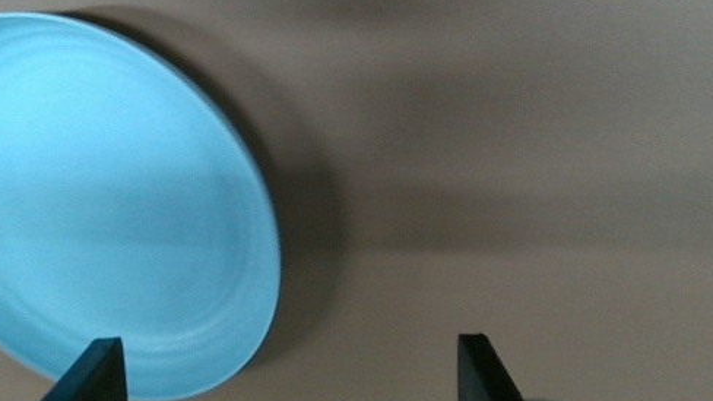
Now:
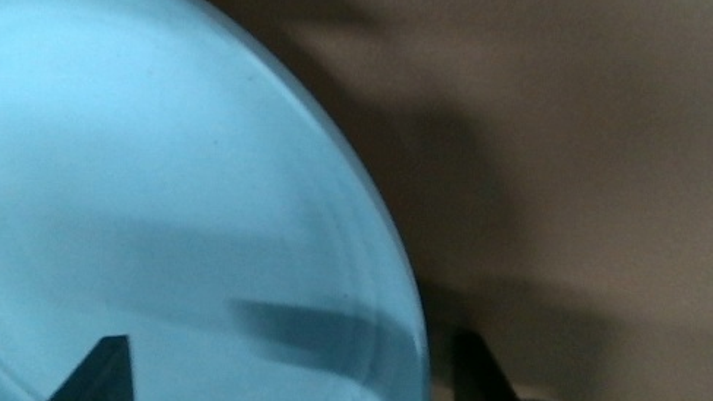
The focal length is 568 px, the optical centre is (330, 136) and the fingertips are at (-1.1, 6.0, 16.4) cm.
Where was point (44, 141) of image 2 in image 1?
[48, 140]
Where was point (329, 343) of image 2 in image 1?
[236, 238]
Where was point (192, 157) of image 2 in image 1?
[142, 138]
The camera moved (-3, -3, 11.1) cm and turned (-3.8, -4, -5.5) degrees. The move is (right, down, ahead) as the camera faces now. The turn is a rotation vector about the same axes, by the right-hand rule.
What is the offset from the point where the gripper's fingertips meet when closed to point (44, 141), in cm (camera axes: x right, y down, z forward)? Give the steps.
Match in image 1: (48, 140)
Lens distortion: small
Corrected for the turn = (48, 140) rotated by (3.8, 4, 5.5) degrees = (98, 78)
Shift in y = 78 − 141 = -63 px
Pixels from centre = 78 − 136 = -58 px
Depth = (focal length × move down − pixels from centre × move ahead) / shift = (568 × (-3) − (-58) × 11.1) / (-63) = (-1704 − (-643.8)) / (-63) = -1060.2 / (-63) = 16.8 cm
Right of the camera = (x − centre x) × depth / focal length = (44 − 330) × 16.8 / 568 = -8.5 cm
Down from the camera = (y − centre y) × depth / focal length = (141 − 136) × 16.8 / 568 = 0.1 cm
From the fingertips = (right, down, depth) − fingertips = (-8.5, 0.1, 16.8) − (-1.1, 6.0, 16.4) = (-7.4, -5.9, 0.4) cm
Between the fingers? no
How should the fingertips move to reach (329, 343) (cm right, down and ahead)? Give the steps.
Match in image 1: (236, 238)
Lens distortion: small
Corrected for the turn = (236, 238) rotated by (3.8, 4, 5.5) degrees = (270, 191)
Shift in y = 191 − 343 = -152 px
Pixels from centre = 191 − 136 = 55 px
Depth = (focal length × move down − pixels from centre × move ahead) / shift = (568 × (-3) − 55 × 11.1) / (-152) = (-1704 − 610.5) / (-152) = -2314.5 / (-152) = 15.2 cm
Right of the camera = (x − centre x) × depth / focal length = (329 − 330) × 15.2 / 568 = 0.0 cm
Down from the camera = (y − centre y) × depth / focal length = (343 − 136) × 15.2 / 568 = 5.5 cm
From the fingertips = (right, down, depth) − fingertips = (0.0, 5.5, 15.2) − (-1.1, 6.0, 16.4) = (1.1, -0.5, -1.2) cm
Between the fingers? yes
